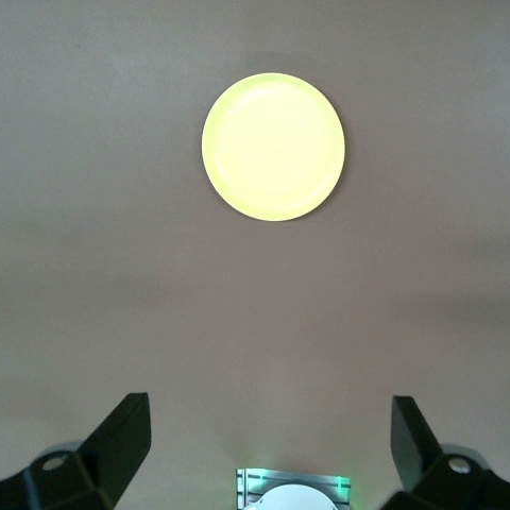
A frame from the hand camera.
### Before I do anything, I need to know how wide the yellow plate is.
approximately 7.3 inches

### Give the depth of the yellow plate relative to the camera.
approximately 21.1 inches

